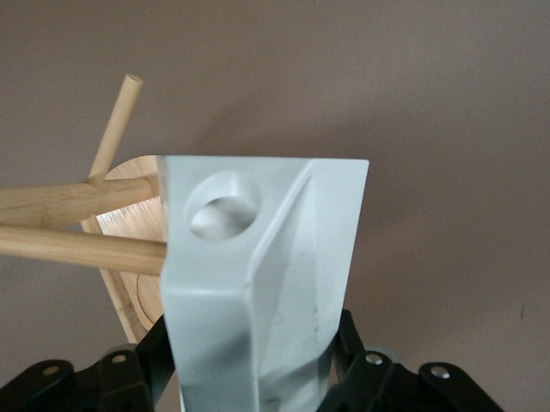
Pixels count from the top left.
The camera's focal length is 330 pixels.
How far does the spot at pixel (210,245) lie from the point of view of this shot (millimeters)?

90 mm

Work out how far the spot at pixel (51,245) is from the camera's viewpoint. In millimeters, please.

94 mm

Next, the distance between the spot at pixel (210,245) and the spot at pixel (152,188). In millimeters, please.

281 mm

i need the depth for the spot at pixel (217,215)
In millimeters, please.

104 mm

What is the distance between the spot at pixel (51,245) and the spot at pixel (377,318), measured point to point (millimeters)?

388 mm

